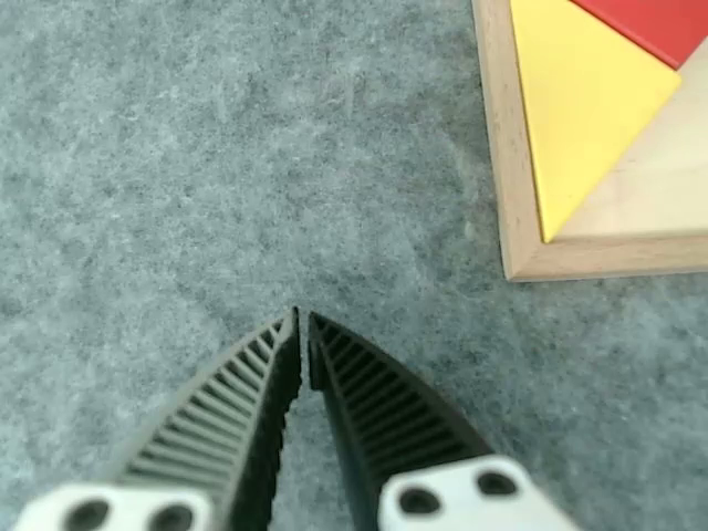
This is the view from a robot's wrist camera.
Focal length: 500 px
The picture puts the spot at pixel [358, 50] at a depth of 7.2 inches.
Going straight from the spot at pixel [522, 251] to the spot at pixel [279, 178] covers 3.3 inches.
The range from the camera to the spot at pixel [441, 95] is 7.0 inches.
